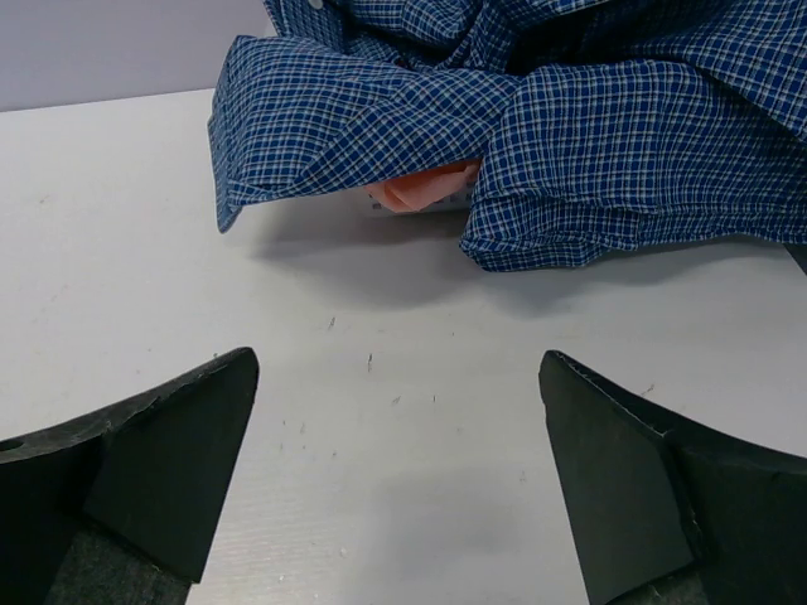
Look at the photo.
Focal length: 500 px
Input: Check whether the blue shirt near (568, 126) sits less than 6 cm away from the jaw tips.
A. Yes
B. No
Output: B
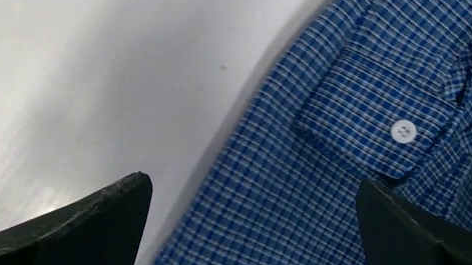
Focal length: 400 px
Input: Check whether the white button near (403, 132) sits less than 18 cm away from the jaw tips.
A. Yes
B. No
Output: A
